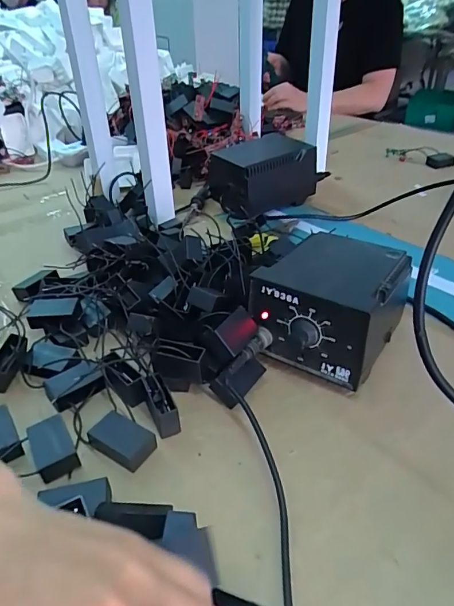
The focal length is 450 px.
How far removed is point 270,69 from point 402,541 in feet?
4.69

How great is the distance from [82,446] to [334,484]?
0.652 ft

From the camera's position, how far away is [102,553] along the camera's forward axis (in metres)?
0.18

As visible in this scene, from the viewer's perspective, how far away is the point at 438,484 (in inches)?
12.94

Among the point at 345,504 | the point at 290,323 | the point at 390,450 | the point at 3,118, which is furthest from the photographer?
the point at 3,118

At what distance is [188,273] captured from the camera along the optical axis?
459mm

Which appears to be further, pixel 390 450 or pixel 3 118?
pixel 3 118

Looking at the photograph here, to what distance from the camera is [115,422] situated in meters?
0.36

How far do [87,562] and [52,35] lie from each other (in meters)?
1.31

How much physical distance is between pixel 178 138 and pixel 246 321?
56.6cm

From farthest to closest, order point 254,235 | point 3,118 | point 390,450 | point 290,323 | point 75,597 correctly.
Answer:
point 3,118
point 254,235
point 290,323
point 390,450
point 75,597

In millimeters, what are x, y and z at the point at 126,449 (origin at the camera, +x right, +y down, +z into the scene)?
(-76, 111, 343)

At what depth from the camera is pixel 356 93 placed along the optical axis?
1329mm

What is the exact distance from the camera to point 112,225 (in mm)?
592

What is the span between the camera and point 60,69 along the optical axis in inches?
42.26

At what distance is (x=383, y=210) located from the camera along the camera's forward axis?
2.237 feet

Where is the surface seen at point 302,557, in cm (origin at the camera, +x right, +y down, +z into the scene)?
(4.9, 16.4, 29.1)

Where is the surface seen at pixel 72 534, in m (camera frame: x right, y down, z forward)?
(-0.066, 0.098, 0.192)

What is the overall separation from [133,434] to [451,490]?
237 mm

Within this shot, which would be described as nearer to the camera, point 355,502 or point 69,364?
point 355,502

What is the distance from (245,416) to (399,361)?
162 millimetres

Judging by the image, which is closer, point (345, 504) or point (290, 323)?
point (345, 504)

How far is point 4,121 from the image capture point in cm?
97.3
